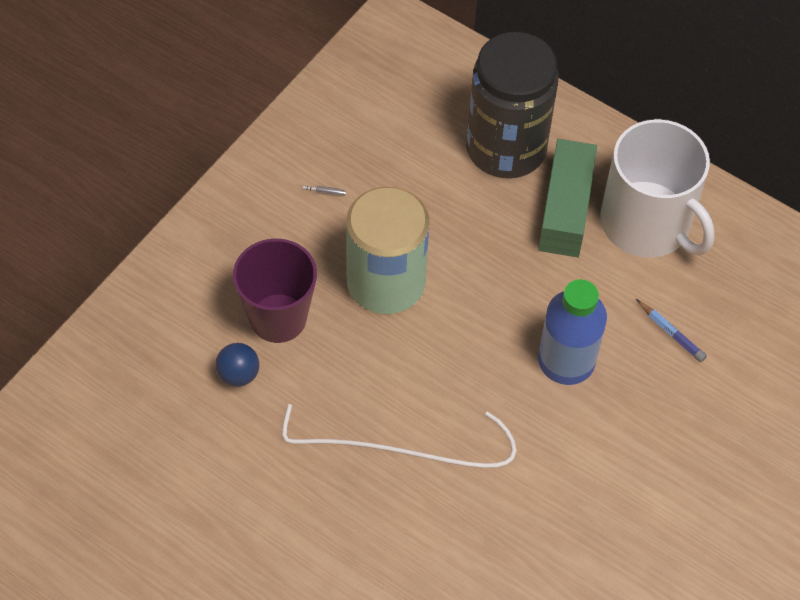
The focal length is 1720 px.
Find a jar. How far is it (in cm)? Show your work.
Pixel: (511, 104)
Opposite edges: (470, 99), (553, 110)
Apparent size = sqrt((553 - 470)^2 + (110 - 99)^2) = 84 px
Physical size ≈ 7.8 cm
Distance from the camera = focal length * physical size / apparent size = 1720 * 7.8 / 84 = 159.7 cm
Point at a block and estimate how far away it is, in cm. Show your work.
Pixel: (568, 198)
Opposite edges: (559, 254), (577, 142)
Apparent size = sqrt((577 - 559)^2 + (254 - 142)^2) = 113 px
Physical size ≈ 11.1 cm
Distance from the camera = focal length * physical size / apparent size = 1720 * 11.1 / 113 = 169.0 cm
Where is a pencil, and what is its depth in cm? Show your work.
Pixel: (674, 332)
Opposite edges: (637, 301), (704, 359)
Apparent size = sqrt((704 - 637)^2 + (359 - 301)^2) = 89 px
Physical size ≈ 8.4 cm
Distance from the camera = focal length * physical size / apparent size = 1720 * 8.4 / 89 = 162.3 cm
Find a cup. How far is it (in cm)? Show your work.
Pixel: (276, 285)
Opposite edges: (261, 241), (299, 333)
Apparent size = sqrt((299 - 261)^2 + (333 - 241)^2) = 100 px
Physical size ≈ 9.1 cm
Distance from the camera = focal length * physical size / apparent size = 1720 * 9.1 / 100 = 156.5 cm
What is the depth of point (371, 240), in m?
1.51
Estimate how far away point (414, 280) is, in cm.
155.9
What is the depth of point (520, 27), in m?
2.09
